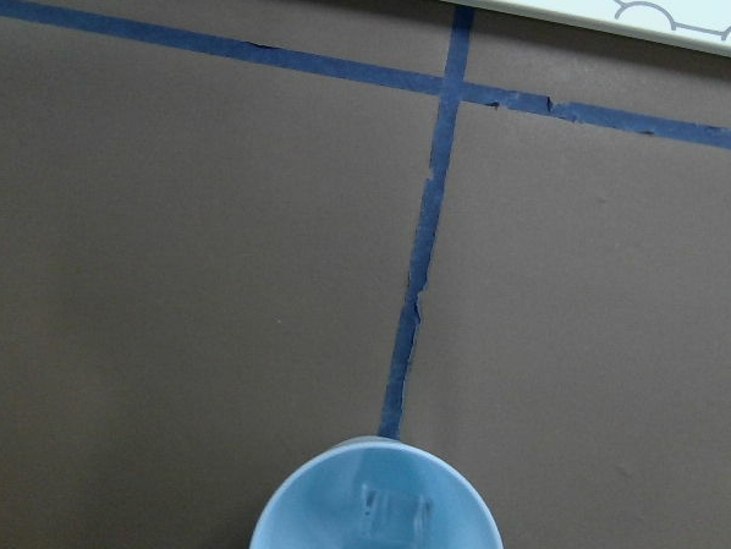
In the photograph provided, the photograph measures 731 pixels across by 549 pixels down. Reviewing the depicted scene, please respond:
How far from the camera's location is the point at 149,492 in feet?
0.817

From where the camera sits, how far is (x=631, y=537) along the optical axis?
0.821ft

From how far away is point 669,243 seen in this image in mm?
268

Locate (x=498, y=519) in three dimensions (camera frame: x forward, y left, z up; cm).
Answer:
(25.1, -5.9, -10.8)

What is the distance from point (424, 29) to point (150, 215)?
0.528 feet

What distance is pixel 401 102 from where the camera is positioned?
0.274 m

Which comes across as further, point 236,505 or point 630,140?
point 630,140

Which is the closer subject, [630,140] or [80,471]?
[80,471]

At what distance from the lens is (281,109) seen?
0.896 feet

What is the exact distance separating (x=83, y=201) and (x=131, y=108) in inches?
1.98

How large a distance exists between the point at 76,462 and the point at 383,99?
219 millimetres

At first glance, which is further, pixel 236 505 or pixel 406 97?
pixel 406 97

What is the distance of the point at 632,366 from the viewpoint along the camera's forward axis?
26.0 centimetres

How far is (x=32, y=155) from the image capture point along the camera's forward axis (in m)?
0.268

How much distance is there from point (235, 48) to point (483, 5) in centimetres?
12.3

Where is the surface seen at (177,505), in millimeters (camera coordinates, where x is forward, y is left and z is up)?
(248, 83, -102)

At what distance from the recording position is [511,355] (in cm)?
26.0

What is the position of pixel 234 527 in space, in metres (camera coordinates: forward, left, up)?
(0.248, 0.058, -0.111)

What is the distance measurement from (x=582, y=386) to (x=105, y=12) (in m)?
0.291

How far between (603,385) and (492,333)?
56 millimetres

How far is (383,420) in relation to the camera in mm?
255
